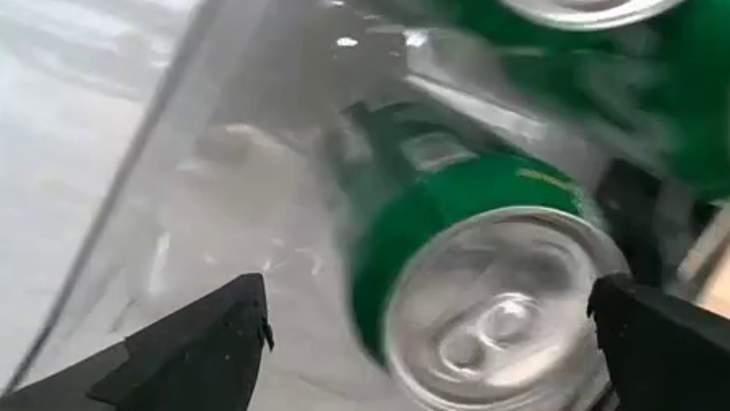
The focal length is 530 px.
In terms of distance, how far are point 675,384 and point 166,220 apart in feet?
0.67

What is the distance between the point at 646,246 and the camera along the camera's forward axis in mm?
257

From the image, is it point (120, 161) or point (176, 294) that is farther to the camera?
point (176, 294)

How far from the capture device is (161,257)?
236 mm

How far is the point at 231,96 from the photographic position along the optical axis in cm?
21.5

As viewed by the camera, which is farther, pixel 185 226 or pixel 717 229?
pixel 717 229

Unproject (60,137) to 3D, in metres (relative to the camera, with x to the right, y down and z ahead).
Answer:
(-0.120, -0.027, 0.211)

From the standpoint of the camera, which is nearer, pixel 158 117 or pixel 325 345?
pixel 158 117

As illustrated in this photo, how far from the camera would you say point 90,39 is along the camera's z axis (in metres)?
0.20

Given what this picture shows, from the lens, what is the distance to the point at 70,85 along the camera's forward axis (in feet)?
0.67

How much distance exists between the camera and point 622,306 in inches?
3.60

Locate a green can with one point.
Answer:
(466, 276)

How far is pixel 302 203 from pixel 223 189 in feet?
0.11

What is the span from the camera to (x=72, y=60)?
0.20 m

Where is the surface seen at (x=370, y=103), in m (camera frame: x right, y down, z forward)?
(0.003, -0.043, 0.224)

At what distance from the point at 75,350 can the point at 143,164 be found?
97 millimetres

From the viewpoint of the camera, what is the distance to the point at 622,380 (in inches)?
3.64

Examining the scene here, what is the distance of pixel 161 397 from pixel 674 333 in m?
0.07
